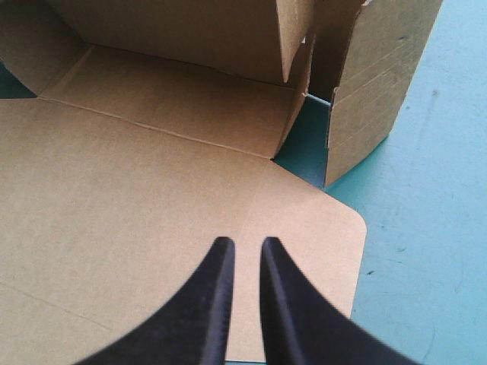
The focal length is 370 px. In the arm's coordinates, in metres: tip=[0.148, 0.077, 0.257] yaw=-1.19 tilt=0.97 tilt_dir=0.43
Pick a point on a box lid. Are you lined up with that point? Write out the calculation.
Box lid: at (138, 183)
Where the gripper would land, going straight down: (258, 352)
Error right in the image ≈ -0.110 m
Error up in the image ≈ 0.140 m
Image right, in the arm's axes = (cos(yaw), sin(yaw)) = (cos(-1.19), sin(-1.19)) = (0.372, -0.928)
Image up, in the arm's axes = (-sin(yaw), cos(yaw)) = (0.928, 0.372)
Move = error right * image right + error up * image up = -0.110 * (0.372, -0.928) + 0.140 * (0.928, 0.372) = (0.089, 0.154) m
Target = tip + move = (0.148, 0.077) + (0.089, 0.154) = (0.237, 0.231) m
Distance to move = sqrt(0.089^2 + 0.154^2) = 0.178 m
Lined up (within 0.02 m)? 0.178 >= 0.02, so no
